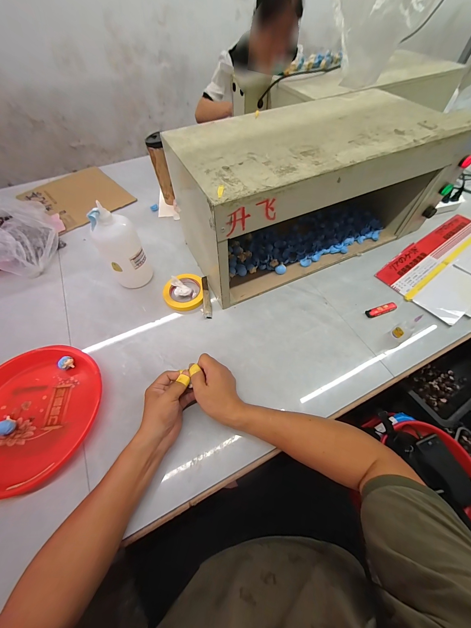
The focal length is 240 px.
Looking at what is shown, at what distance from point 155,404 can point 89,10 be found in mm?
2118

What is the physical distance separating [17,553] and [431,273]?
1.00m

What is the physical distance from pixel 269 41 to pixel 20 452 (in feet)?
4.73

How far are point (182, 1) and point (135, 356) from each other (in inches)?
82.75

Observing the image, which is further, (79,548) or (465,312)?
(465,312)

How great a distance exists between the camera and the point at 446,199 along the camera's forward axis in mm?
751

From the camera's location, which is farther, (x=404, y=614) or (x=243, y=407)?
(x=243, y=407)

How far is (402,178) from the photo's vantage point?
0.50 m

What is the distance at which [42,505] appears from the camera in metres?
0.38

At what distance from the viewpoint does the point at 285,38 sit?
877mm

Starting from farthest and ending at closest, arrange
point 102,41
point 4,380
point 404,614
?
point 102,41, point 4,380, point 404,614

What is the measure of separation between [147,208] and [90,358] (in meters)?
0.54

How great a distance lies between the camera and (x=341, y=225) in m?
0.71

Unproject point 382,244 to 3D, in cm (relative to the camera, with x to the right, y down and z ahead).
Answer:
(42.3, -19.9, 68.4)

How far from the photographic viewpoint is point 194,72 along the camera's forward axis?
1640mm

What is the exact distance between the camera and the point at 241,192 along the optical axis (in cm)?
37.5

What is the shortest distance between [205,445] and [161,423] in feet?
0.34

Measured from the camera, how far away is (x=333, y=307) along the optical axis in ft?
1.92

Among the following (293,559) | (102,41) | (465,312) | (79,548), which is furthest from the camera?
(102,41)

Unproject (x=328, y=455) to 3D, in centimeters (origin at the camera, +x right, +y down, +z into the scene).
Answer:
(14.1, 21.6, 36.2)

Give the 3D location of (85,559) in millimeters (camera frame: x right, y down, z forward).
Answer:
(-188, 308, 298)

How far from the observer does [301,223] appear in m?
0.72

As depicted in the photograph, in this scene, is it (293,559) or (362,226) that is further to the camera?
(362,226)
